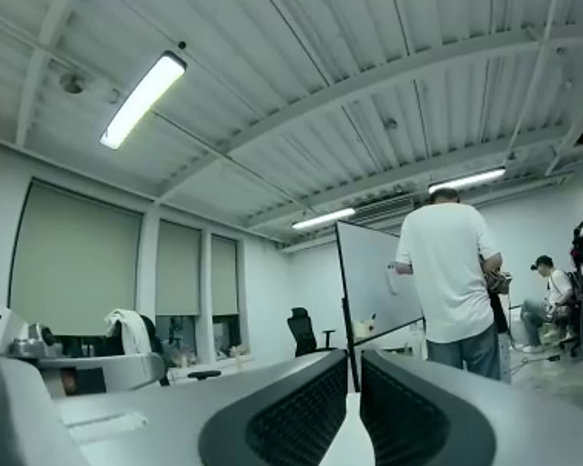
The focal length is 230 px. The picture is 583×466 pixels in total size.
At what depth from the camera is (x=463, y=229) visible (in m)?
0.94

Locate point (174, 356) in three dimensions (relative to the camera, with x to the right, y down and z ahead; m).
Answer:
(-1.791, 1.750, 3.189)

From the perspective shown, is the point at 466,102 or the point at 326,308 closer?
the point at 466,102

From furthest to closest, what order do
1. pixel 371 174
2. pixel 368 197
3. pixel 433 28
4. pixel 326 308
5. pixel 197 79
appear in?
pixel 326 308 > pixel 368 197 > pixel 371 174 > pixel 197 79 > pixel 433 28

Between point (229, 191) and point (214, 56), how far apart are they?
6.858ft

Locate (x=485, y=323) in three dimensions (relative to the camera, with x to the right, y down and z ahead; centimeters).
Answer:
(90.3, 44.8, 81.5)

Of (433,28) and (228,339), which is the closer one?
(433,28)

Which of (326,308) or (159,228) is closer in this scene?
(159,228)

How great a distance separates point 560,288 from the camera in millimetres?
1376

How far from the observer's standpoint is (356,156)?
2.79 metres

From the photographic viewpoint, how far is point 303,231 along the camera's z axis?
15.148ft

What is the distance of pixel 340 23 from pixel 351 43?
0.19 metres

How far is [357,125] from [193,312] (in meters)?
3.45

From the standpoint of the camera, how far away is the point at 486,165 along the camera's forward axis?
2695 millimetres

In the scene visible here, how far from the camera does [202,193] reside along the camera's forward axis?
3504 mm

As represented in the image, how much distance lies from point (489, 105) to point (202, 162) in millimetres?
3268

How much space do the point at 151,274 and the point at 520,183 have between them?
5842 millimetres

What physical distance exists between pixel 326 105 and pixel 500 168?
2.54m

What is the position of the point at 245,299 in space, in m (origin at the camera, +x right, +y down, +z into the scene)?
(-0.858, 1.180, 4.230)

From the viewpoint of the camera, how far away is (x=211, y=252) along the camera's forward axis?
4.15 m

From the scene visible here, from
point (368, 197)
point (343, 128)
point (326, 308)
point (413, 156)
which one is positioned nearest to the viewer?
point (343, 128)

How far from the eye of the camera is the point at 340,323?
418.7cm

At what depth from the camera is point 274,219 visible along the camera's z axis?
160.44 inches
